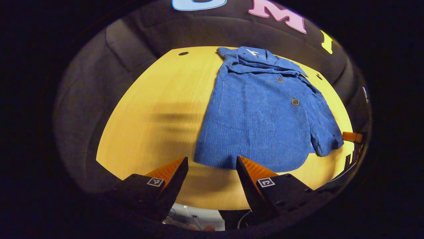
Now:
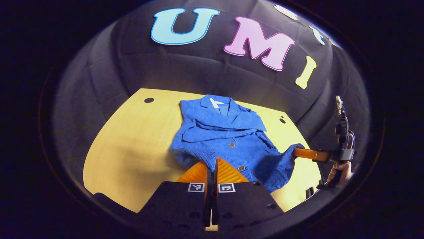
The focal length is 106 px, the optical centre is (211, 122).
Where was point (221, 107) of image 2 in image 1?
[259, 55]
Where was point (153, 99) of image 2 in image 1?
[187, 52]
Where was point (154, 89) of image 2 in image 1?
[186, 47]
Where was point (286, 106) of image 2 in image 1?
[319, 65]
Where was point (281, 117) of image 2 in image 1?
[317, 74]
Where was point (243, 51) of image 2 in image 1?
[266, 15]
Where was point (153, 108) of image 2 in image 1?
[189, 60]
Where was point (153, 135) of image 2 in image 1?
[194, 77]
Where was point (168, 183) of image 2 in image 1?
on the gripper
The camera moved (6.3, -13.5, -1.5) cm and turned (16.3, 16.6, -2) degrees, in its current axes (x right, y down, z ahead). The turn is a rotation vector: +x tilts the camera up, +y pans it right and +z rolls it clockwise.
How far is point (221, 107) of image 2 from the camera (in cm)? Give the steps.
In image 1: (259, 55)
Lens distortion: too large to triangulate
Depth: about 55.4 cm
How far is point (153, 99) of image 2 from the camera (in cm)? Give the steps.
In image 1: (187, 52)
Lens distortion: too large to triangulate
Depth: about 50.8 cm
